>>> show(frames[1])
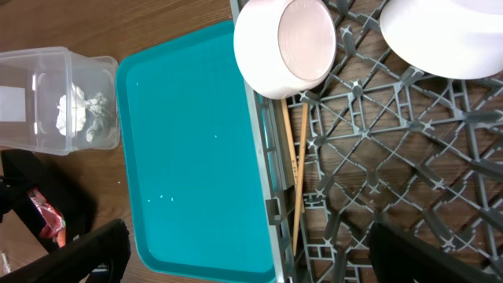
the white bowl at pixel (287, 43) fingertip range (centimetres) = 19.7
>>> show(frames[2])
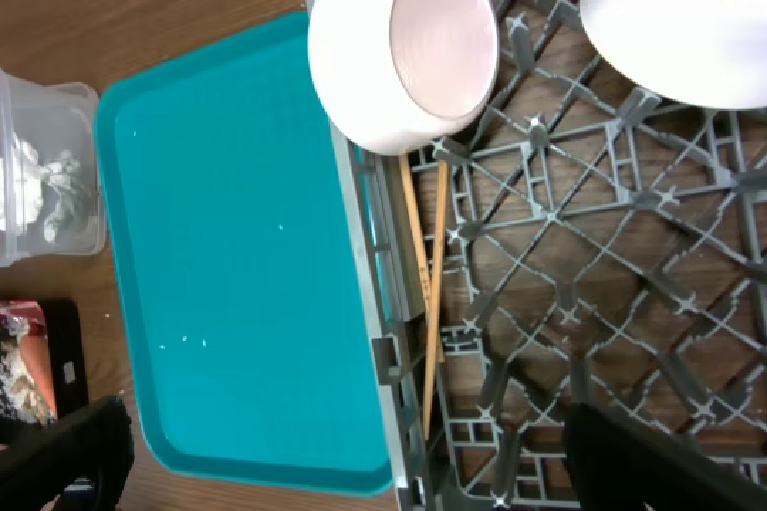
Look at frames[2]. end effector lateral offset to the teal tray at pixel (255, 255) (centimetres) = 8.9 to the left
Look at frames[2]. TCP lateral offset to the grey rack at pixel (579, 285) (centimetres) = 15.8 to the right
